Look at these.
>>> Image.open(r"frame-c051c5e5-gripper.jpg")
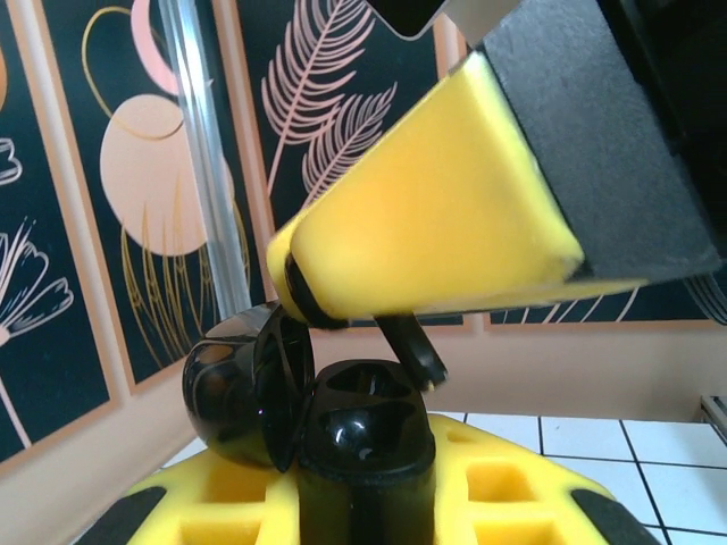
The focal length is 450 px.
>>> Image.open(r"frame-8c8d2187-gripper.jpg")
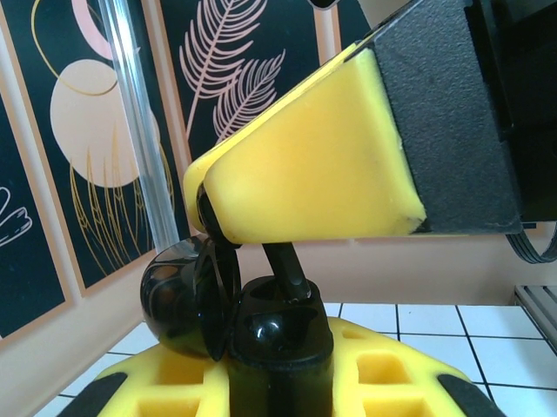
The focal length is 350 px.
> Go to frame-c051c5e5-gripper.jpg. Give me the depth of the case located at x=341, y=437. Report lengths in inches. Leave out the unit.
2.7
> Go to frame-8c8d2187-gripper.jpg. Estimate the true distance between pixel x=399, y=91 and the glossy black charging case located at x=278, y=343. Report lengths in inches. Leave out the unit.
2.0
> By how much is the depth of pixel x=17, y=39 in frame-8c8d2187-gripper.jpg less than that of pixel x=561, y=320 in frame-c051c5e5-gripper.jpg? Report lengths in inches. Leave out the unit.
4.9
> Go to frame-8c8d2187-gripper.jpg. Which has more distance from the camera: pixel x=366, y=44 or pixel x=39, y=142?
pixel x=39, y=142
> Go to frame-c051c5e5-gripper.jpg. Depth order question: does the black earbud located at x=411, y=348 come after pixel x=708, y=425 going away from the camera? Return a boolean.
False
